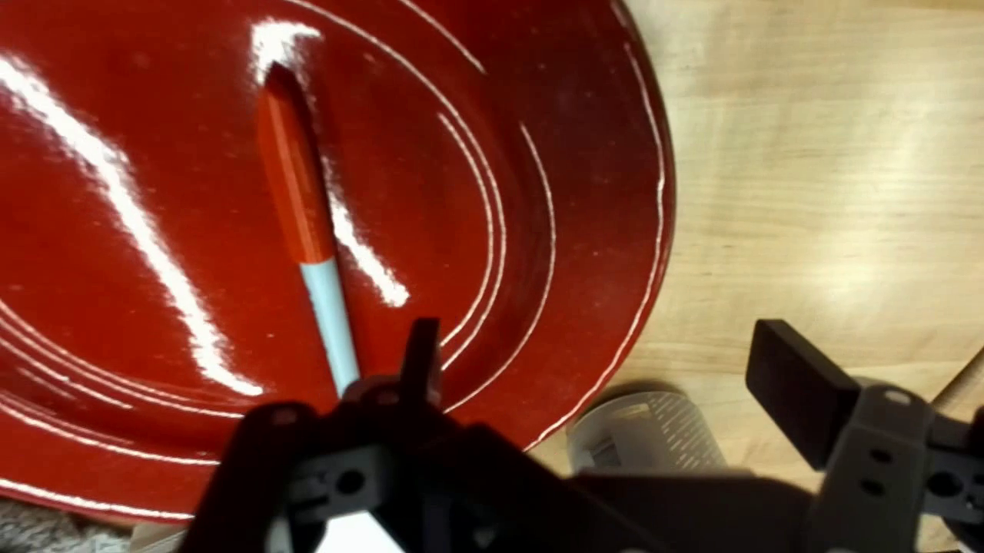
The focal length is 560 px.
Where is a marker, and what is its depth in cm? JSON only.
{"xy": [296, 177], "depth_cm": 14.8}
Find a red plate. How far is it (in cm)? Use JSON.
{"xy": [584, 153], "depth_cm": 15.2}
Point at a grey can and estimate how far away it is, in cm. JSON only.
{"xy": [638, 429], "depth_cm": 24.0}
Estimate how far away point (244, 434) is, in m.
0.100
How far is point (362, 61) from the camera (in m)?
0.139
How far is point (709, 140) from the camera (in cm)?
17.3
